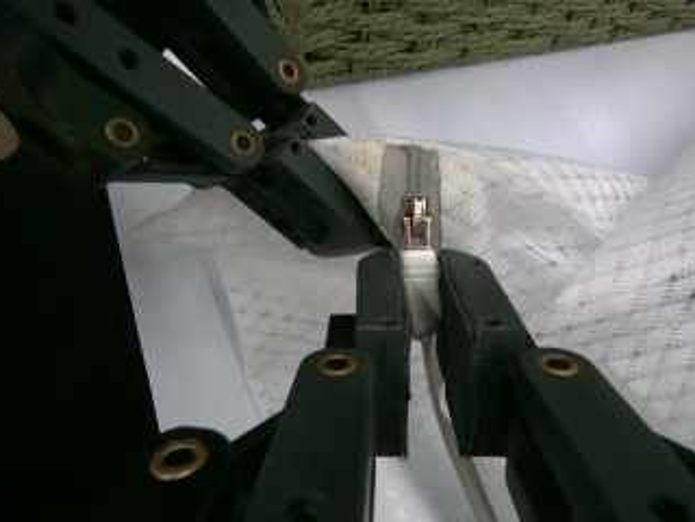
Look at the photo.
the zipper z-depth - 8.7 centimeters
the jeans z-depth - Not in this picture
